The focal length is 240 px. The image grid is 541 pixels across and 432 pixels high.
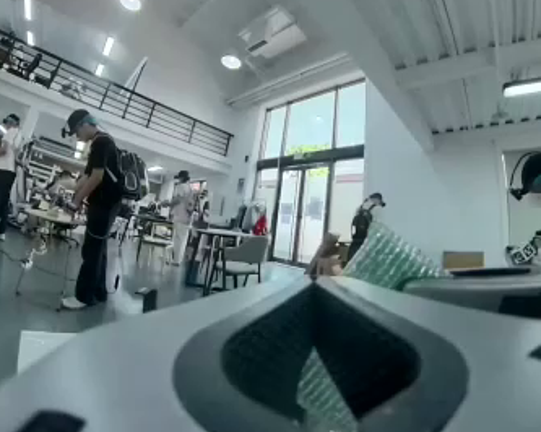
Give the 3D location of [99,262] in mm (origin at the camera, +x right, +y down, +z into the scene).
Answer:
(-1306, 401, 1789)

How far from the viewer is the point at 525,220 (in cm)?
232.3

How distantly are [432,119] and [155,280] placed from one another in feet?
14.046

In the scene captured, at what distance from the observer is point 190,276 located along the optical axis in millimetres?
3107

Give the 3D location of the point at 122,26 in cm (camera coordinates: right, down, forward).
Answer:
(-386.0, -431.4, 451.9)

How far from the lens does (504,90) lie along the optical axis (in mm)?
1380

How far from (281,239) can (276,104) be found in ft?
12.330

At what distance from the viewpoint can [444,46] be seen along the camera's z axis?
1.462 meters

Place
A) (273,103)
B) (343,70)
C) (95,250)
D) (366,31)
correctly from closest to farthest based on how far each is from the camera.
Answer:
(366,31) → (95,250) → (343,70) → (273,103)

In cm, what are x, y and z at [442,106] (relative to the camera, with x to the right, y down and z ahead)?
(218.8, -132.5, 241.9)

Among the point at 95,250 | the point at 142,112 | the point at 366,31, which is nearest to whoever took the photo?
the point at 366,31

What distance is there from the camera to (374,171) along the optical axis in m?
4.120

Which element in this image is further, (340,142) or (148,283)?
(340,142)

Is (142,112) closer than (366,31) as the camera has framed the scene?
No

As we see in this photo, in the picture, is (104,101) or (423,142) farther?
(104,101)

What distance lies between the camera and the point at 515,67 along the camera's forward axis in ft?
4.426

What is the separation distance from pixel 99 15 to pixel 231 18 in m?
3.244

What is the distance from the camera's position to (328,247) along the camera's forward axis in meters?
4.039

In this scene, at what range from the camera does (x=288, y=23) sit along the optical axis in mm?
3967

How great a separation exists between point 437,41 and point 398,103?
827mm

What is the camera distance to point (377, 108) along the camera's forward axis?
411.3 centimetres

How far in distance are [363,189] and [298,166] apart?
76.74 inches

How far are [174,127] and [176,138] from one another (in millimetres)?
375
